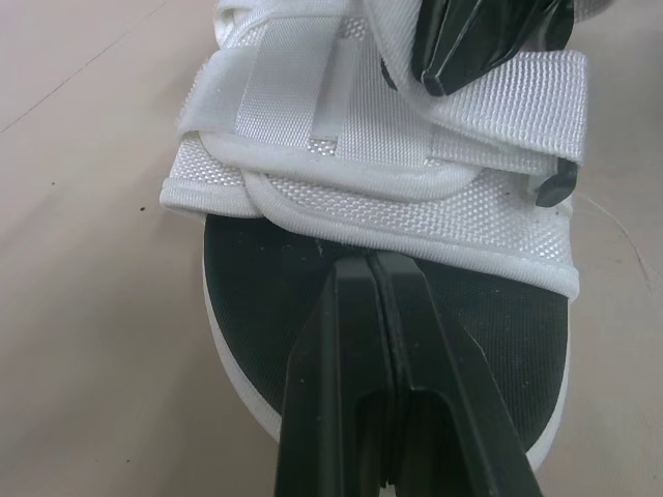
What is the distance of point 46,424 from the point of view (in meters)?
0.110

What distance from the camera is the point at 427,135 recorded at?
104mm

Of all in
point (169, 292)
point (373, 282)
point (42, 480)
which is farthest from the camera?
point (169, 292)

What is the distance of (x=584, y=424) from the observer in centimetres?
8.9

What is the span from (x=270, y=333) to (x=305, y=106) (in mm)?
62

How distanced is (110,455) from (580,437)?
0.111 metres

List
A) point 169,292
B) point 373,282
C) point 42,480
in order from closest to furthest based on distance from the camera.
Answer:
point 373,282, point 42,480, point 169,292

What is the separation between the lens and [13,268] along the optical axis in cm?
15.0

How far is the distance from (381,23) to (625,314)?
94mm

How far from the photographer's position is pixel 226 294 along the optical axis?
10.4cm

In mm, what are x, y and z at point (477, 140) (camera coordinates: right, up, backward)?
(35, 26, -99)

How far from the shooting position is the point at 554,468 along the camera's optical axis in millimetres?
84

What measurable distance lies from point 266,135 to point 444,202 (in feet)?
0.169

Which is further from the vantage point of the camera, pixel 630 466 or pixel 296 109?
pixel 296 109

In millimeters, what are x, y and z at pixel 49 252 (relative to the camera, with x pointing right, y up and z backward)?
(-109, -1, -154)

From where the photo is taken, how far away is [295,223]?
0.348ft

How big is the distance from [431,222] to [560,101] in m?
0.039

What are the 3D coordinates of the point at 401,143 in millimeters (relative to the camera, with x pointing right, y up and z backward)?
(18, 27, -105)

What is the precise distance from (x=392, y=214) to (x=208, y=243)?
0.051 meters

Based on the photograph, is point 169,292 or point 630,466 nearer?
point 630,466

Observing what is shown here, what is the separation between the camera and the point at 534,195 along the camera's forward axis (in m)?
0.106

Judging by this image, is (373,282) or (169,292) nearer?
(373,282)

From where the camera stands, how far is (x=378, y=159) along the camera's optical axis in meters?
0.099
